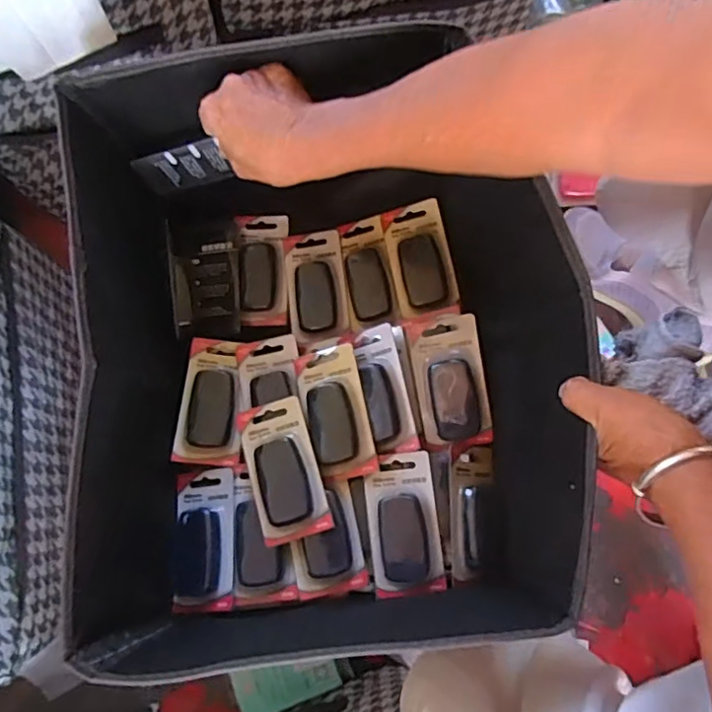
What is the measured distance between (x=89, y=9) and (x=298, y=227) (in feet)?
0.798

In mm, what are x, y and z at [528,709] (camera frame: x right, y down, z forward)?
(116, 239, 393)

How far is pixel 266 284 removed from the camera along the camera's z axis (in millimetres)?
552

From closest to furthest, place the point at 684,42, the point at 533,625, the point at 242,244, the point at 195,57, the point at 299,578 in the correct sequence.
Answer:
1. the point at 684,42
2. the point at 533,625
3. the point at 195,57
4. the point at 299,578
5. the point at 242,244

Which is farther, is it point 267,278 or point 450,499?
point 267,278

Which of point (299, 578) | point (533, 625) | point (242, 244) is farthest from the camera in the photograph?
point (242, 244)

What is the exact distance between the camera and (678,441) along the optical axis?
0.300m

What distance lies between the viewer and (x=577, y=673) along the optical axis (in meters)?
0.423

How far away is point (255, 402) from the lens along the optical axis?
486 mm

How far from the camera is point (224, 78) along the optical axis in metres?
0.406

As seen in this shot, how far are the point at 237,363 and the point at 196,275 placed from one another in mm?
103

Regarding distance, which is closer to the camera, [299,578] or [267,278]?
[299,578]

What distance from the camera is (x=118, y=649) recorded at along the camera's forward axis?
38.0 cm

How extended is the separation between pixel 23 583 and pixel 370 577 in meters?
0.298

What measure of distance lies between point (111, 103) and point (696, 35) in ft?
1.273

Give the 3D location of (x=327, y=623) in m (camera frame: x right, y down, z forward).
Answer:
(-0.019, 0.179, 0.389)

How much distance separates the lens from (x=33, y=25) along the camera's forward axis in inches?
17.71

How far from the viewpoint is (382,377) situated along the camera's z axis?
0.486 meters

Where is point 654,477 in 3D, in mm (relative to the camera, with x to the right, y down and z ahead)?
(156, 64, 306)

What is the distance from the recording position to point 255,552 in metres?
0.454

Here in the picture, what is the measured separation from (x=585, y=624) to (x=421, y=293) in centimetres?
41.7

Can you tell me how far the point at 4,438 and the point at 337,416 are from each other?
0.943 ft

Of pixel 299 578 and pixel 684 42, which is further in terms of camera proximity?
pixel 299 578
